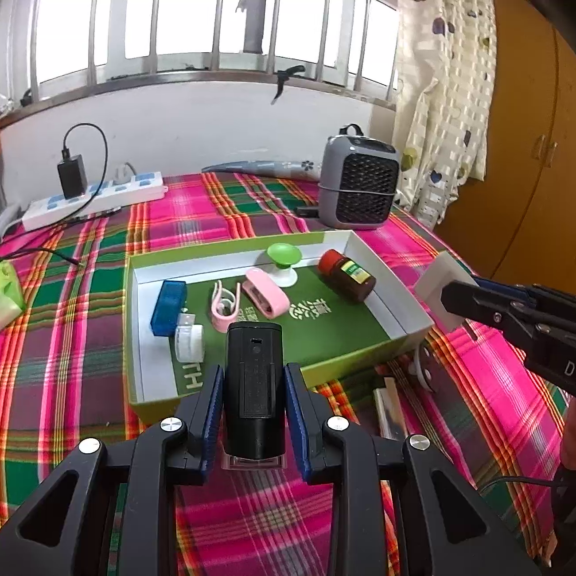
### Suppose we store range-from-camera for the power strip at <96, 202> and the white round plug at <189, 341>. Which gets the minimum of the two ranges, the white round plug at <189, 341> or the power strip at <96, 202>?
the white round plug

### If the picture were flipped upside down, would the brown bottle at <347, 275> be above the silver flat bar at <389, 408>?
no

### To spot the power strip at <96, 202> near the end of an edge-to-edge sweep of the photo, should the sweep begin at the left or right edge?
right

### If we keep only the pixel columns to the left of the silver flat bar at <389, 408>'s center, is the green-topped knob at <283, 262>'s center kept?
yes

### If the photo is rotated 180 degrees, on which side of the white round plug at <189, 341> does the silver flat bar at <389, 408> appear, left or right?
left

